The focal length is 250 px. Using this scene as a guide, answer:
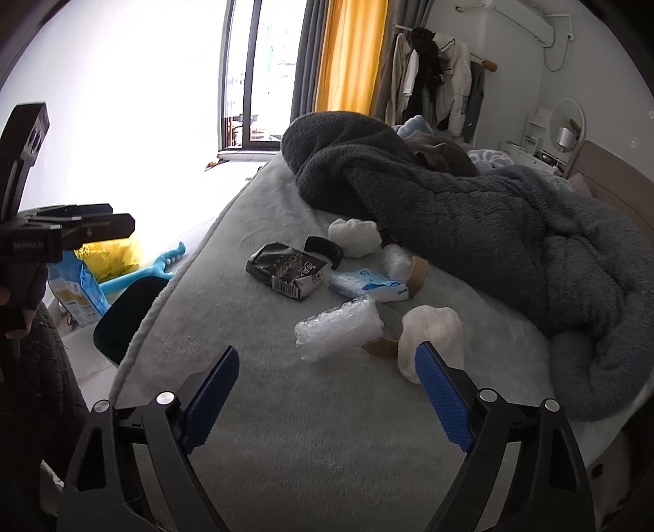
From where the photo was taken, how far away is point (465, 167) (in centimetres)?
53.3

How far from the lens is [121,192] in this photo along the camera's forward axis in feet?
3.047

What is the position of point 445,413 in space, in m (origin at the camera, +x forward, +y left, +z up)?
(0.075, -0.044, -0.051)

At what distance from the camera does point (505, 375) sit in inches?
7.78

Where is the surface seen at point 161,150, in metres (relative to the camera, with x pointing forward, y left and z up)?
(1.201, 1.057, 0.799)

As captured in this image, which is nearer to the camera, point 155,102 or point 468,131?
point 155,102

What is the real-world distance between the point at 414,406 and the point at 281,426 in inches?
4.04

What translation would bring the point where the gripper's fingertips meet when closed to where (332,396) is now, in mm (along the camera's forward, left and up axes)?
(42, -4, -53)

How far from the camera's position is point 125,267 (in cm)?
80.8

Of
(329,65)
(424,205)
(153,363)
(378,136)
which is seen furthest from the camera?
(329,65)

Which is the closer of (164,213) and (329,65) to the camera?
(164,213)

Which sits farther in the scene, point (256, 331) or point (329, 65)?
point (329, 65)

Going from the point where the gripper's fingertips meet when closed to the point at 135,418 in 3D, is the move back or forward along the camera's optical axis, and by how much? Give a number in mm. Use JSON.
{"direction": "back", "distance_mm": 75}

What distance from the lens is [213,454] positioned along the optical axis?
0.125 meters

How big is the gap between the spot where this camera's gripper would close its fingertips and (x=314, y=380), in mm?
67

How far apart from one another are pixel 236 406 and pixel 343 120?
0.468 meters

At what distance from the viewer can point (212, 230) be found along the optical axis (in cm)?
35.3

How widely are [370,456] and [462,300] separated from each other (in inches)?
8.91

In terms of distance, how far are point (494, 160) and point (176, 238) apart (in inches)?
56.07

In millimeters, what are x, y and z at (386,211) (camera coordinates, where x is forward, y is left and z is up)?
(348, -87, 93)

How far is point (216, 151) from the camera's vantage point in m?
2.010

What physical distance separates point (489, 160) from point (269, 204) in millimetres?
841

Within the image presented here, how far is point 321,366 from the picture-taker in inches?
7.50

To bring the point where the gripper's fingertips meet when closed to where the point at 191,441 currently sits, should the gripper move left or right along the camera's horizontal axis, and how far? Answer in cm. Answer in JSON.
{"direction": "left", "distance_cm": 4.2}

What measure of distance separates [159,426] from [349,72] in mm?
2106

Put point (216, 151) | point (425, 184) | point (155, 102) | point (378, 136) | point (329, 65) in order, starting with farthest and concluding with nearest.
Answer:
point (216, 151)
point (329, 65)
point (155, 102)
point (378, 136)
point (425, 184)

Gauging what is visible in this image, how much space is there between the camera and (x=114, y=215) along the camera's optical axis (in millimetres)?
120
